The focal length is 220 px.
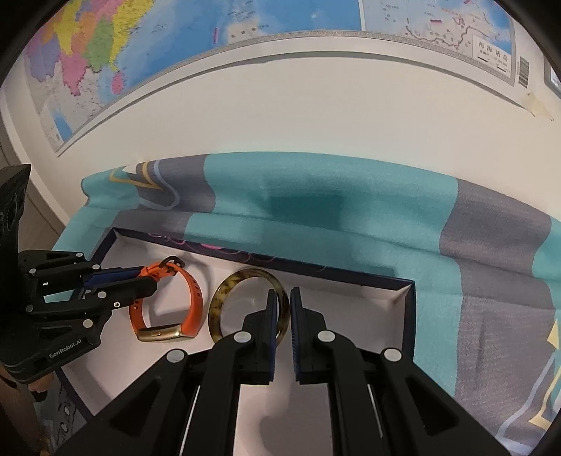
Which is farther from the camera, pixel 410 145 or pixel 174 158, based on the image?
pixel 174 158

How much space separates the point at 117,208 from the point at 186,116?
227 millimetres

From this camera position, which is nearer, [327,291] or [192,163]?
[327,291]

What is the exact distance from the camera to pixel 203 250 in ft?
0.523

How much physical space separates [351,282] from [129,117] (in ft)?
1.059

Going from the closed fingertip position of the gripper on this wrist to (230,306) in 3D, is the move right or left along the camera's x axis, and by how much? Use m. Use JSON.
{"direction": "left", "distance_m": 0.039}

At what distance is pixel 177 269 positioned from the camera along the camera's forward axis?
154mm

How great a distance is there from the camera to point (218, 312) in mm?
141

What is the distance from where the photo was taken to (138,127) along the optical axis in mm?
210

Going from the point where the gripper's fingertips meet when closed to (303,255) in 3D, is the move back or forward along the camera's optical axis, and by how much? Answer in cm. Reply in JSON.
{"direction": "forward", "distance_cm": 3.3}

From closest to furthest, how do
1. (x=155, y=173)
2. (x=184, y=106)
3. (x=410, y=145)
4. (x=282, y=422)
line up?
(x=282, y=422), (x=410, y=145), (x=184, y=106), (x=155, y=173)

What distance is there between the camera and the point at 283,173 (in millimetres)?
193

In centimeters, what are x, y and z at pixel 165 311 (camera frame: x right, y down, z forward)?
(-9.8, 5.7, 15.6)

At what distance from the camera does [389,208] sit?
6.93 inches

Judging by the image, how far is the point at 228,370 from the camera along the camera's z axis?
0.061m

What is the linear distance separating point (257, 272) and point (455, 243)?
0.196 meters

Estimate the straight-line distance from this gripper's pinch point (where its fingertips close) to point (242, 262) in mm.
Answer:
44

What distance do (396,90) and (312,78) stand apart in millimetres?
66

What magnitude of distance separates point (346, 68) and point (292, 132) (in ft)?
0.255

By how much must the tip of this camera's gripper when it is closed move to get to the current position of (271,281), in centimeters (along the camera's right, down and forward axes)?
(-0.8, -1.2, 0.9)

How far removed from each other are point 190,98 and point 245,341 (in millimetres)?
222

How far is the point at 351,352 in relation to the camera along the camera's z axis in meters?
0.068

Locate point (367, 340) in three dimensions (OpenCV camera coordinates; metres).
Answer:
(0.056, 0.064, 0.122)

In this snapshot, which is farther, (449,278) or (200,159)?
(200,159)

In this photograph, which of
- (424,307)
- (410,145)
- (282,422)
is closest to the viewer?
(282,422)

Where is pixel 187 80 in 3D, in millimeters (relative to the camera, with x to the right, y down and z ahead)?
(-92, -159, 151)

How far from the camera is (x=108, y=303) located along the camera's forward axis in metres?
0.104
